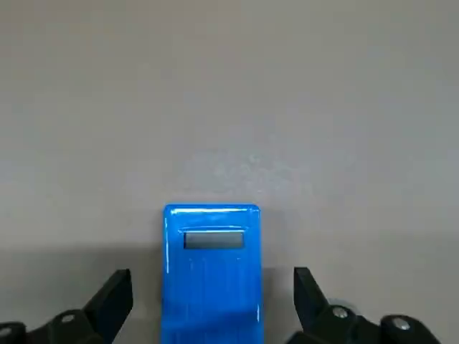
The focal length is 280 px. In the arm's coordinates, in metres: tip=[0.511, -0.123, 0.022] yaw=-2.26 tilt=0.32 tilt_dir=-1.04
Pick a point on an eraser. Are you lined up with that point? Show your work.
Eraser: at (211, 269)
Going straight down, the gripper lands at: (215, 270)
Offset right in the picture ≈ -0.002 m
Offset up in the picture ≈ 0.002 m
Picture right, in the arm's axes = (cos(yaw), sin(yaw)) = (cos(-2.26), sin(-2.26)) = (-0.636, -0.772)
Picture up, in the arm's axes = (-sin(yaw), cos(yaw)) = (0.772, -0.636)
Move = offset right * picture right + offset up * picture up = -0.002 * (-0.636, -0.772) + 0.002 * (0.772, -0.636) = (0.003, 0.000) m
New position = tip + move = (0.511, -0.123) + (0.003, 0.000) = (0.514, -0.123) m
Distance to move = sqrt(0.003^2 + 0.000^2) = 0.003 m
Lined up (within 0.02 m)? 0.003 < 0.02, so yes
